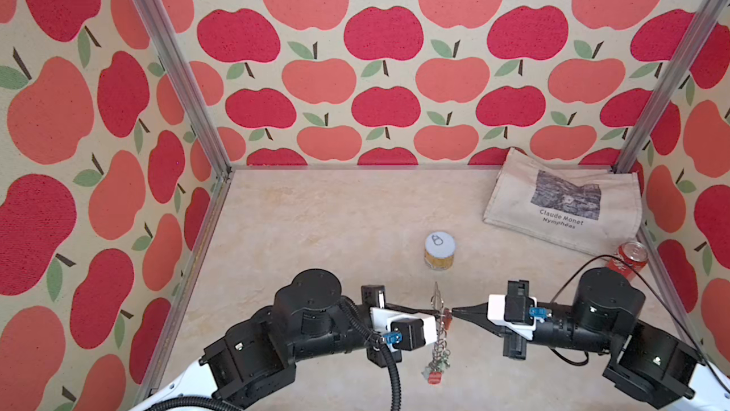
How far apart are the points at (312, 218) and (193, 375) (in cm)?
68.9
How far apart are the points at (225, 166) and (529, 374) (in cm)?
100.9
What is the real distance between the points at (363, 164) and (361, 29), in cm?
41.6
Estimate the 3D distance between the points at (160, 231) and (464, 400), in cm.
76.2
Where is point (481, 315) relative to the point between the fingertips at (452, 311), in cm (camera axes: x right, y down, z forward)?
3.4, -0.3, -3.2
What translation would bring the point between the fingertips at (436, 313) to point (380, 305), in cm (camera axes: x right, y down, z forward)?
-7.7, -2.7, -6.2
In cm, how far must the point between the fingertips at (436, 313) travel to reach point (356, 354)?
12.8
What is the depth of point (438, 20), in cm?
96.5
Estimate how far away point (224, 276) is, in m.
1.01
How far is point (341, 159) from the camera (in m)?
1.28
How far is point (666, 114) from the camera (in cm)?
109.1
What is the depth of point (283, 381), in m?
0.48
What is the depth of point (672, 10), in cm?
92.4
